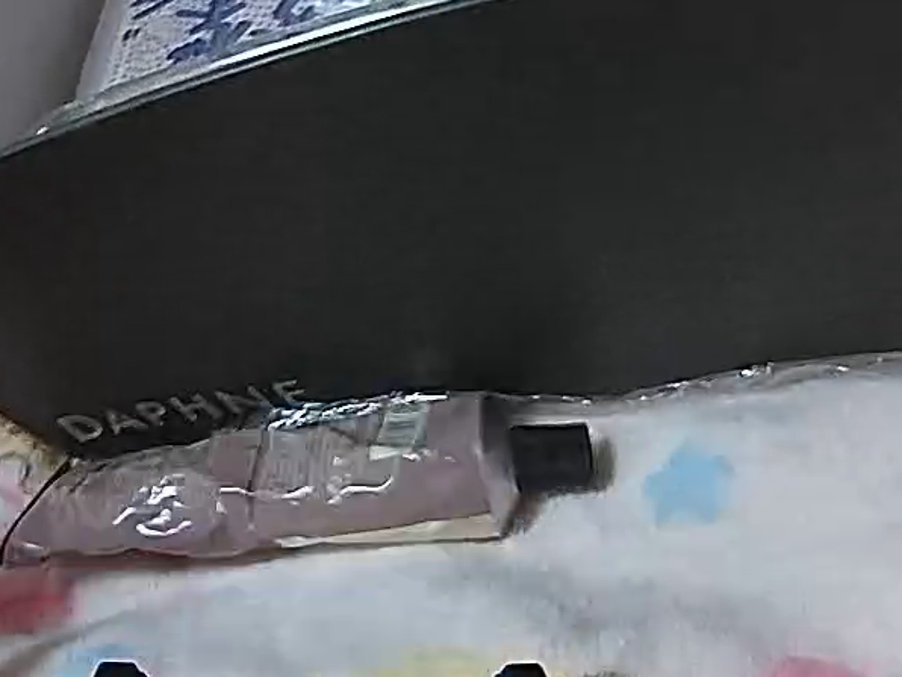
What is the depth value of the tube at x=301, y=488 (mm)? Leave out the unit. 201
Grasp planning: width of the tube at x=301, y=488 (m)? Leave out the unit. 0.03
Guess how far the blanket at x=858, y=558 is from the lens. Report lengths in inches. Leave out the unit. 6
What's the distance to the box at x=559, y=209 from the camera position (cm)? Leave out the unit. 14
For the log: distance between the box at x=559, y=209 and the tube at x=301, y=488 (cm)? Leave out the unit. 9
